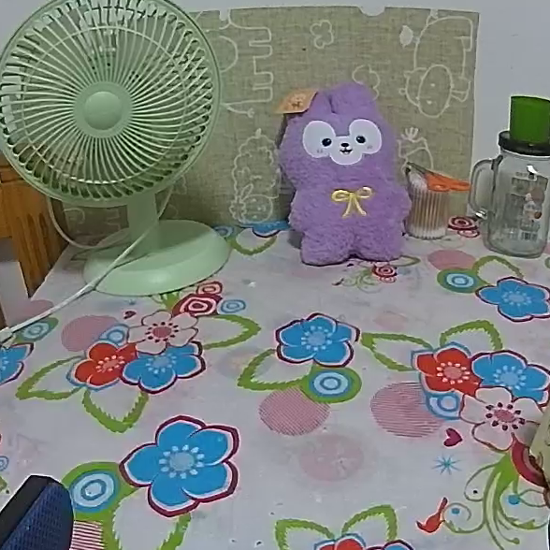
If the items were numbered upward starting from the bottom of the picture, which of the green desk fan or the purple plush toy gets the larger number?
The green desk fan.

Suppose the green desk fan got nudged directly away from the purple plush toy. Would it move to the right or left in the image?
Left.

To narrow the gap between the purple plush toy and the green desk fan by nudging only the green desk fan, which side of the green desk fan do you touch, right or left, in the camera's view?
Left.

